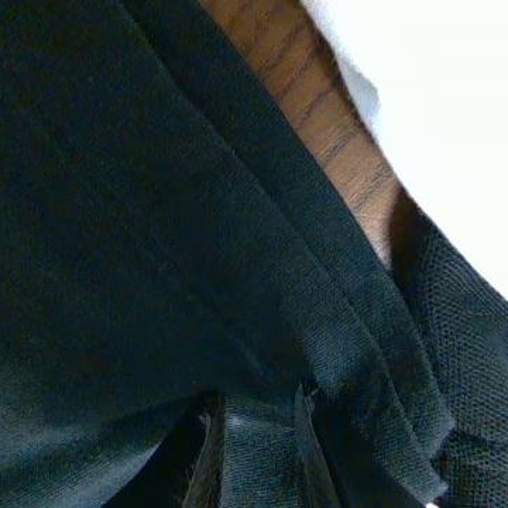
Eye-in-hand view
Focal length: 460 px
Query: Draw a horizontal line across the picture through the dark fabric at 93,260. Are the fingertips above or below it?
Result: below
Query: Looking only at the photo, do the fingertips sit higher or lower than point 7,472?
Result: higher
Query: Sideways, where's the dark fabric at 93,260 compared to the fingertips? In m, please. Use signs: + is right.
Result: -0.029
